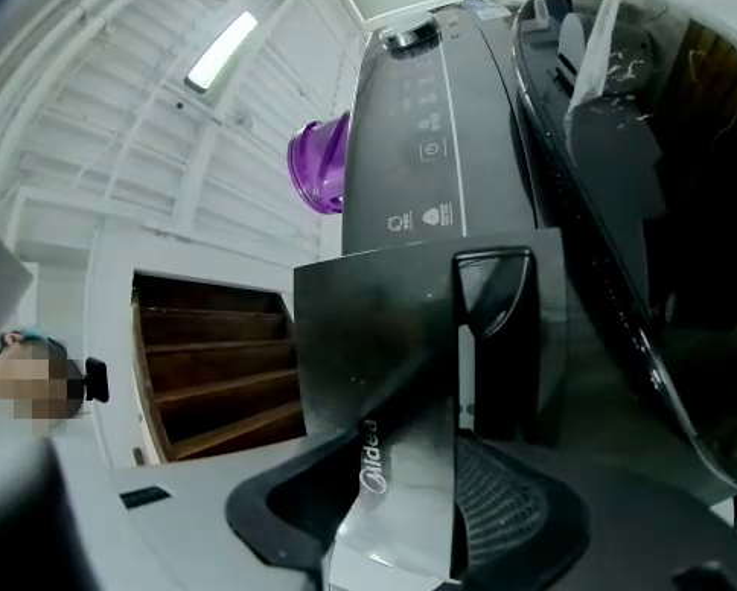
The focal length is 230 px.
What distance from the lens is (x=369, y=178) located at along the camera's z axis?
0.585 feet

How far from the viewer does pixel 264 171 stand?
7.139 ft

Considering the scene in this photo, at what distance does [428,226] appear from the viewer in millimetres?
147

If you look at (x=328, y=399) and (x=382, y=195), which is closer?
(x=328, y=399)

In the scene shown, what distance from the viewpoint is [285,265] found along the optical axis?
2.133 metres

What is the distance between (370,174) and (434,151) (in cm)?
5.3

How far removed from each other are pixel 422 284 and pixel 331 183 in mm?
315

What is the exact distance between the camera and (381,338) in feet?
0.328

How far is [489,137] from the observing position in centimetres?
12.9

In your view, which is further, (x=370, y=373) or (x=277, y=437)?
(x=277, y=437)

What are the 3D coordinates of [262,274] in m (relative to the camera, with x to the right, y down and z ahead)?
(-0.883, -0.179, 1.906)

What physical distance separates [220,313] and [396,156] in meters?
1.773

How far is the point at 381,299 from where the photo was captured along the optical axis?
102mm

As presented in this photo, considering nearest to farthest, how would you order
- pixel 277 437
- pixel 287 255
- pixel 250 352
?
pixel 277 437 < pixel 250 352 < pixel 287 255

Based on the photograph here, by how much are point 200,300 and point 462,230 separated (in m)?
1.930

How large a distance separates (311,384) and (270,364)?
1.838 meters

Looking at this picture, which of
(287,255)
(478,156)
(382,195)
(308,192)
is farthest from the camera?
(287,255)

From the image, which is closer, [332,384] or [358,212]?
[332,384]

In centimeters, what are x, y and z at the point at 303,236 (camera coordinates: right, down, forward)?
(-75.6, -68.2, 269.4)

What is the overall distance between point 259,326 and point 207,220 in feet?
3.141

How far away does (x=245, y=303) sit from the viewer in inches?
75.82

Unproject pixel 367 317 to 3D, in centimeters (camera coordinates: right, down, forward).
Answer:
(0.0, 1.0, 10.3)

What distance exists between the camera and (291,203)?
2.531 m
